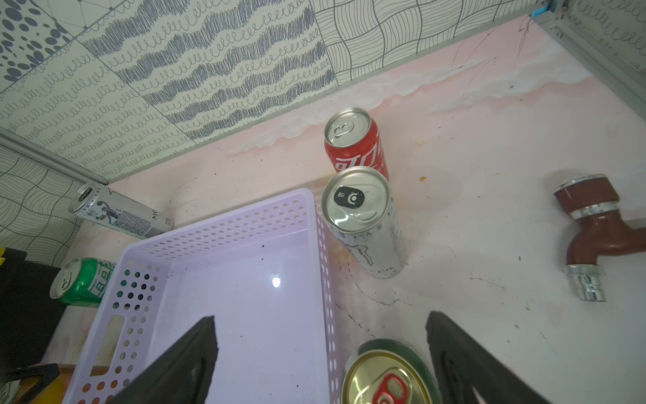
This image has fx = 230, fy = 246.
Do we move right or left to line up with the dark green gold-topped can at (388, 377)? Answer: Right
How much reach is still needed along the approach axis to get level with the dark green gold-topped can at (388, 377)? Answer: ~1.7 cm
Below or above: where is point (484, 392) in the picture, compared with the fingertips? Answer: Below
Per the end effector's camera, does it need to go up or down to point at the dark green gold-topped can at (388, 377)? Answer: Down
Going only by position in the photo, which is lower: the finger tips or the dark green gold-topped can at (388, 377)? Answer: The dark green gold-topped can at (388, 377)
